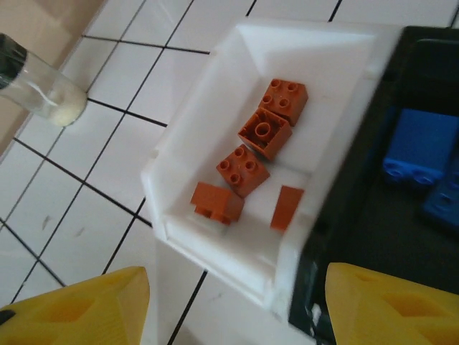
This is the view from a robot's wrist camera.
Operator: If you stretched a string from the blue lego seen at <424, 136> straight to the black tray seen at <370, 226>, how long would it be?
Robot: 67 mm
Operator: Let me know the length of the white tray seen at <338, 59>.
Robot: 183 mm
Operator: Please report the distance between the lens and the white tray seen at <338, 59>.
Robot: 190 mm
